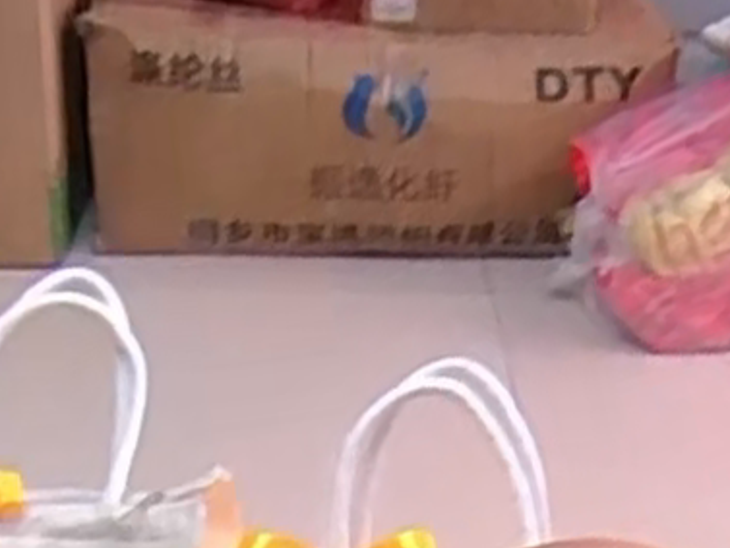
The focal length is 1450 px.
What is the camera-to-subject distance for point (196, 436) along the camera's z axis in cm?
167.5

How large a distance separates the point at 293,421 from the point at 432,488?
0.908m

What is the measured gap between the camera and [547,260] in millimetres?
1716

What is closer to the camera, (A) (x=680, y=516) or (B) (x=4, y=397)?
(B) (x=4, y=397)

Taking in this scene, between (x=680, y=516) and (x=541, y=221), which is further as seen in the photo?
(x=541, y=221)

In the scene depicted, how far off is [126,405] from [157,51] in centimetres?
77.2

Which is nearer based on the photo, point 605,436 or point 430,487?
point 430,487

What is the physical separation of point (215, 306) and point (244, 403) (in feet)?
0.385

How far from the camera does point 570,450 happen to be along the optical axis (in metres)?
1.469

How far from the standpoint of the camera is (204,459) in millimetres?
1689

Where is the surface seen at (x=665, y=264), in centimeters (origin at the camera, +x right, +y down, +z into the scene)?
(31.5, -1.0, 150.2)

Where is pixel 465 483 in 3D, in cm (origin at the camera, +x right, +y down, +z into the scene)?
(5.6, 11.6, 80.3)

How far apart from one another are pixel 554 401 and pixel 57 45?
674 mm

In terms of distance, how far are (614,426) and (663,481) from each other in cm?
7.3

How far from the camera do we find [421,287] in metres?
1.728

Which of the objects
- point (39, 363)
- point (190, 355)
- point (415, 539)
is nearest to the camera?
point (415, 539)

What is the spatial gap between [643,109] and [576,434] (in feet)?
1.377

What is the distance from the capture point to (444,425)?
31.70 inches

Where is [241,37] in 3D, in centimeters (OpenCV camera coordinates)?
(-14.0, -26.8, 164.1)

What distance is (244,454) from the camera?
1.707 m

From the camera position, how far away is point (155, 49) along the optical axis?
5.280ft

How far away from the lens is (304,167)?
1.691 m

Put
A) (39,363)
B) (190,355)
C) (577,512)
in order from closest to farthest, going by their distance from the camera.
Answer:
(39,363), (577,512), (190,355)
